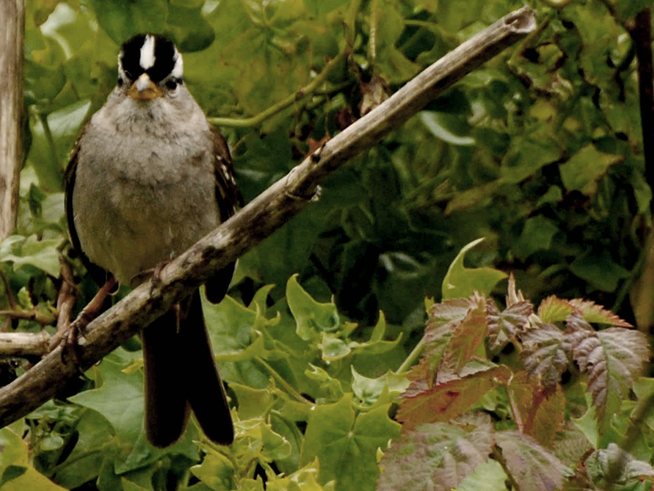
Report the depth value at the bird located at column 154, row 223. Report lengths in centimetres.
71.7 centimetres.
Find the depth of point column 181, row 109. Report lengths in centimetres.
73.0 centimetres.
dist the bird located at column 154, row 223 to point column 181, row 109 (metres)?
0.045 metres.
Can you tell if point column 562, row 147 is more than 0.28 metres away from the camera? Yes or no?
Yes.
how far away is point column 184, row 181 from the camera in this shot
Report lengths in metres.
0.717 metres.
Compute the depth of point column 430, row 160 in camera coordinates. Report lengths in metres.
0.715 metres.
